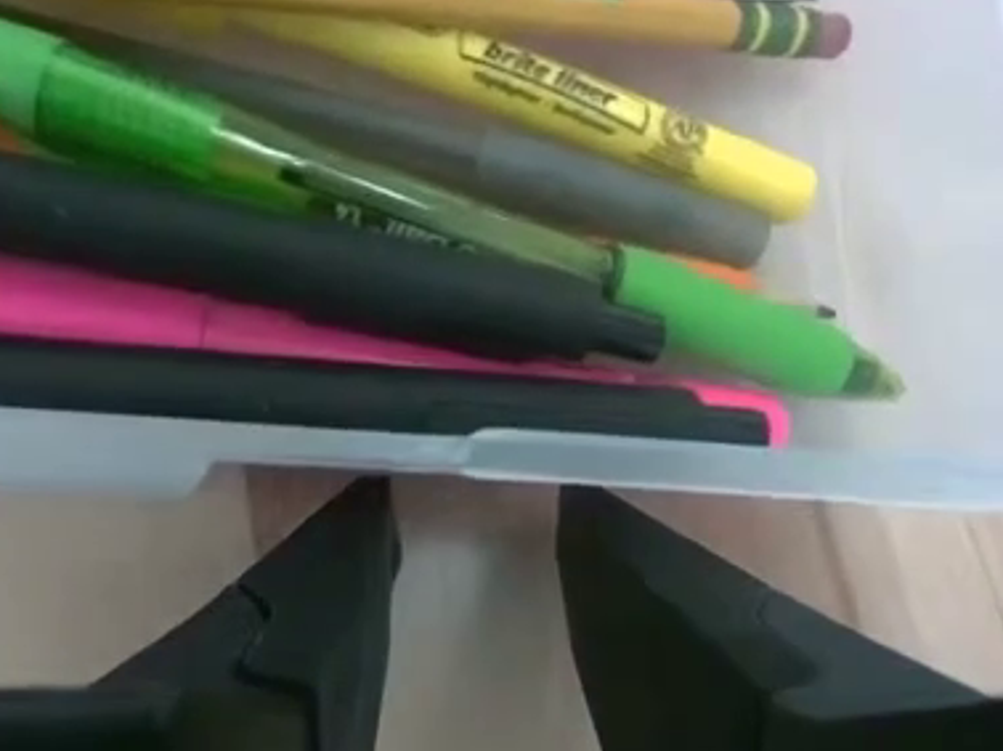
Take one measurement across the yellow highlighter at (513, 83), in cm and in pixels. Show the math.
Actual size ≈ 6.5 cm
Endpoints: (337, 19), (813, 193)
Size in pixels = √((813 − 337)² + (193 − 19)²) = 507 px
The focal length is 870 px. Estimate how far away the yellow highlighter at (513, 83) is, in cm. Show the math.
Depth = focal length × actual size / size in pixels = 870 × 6.5 / 507 = 11.2 cm
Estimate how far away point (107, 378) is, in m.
0.088
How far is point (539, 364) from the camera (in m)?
0.099
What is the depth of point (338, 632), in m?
0.068
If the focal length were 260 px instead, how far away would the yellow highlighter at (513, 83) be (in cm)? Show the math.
Depth = focal length × actual size / size in pixels = 260 × 6.5 / 507 = 3.3 cm
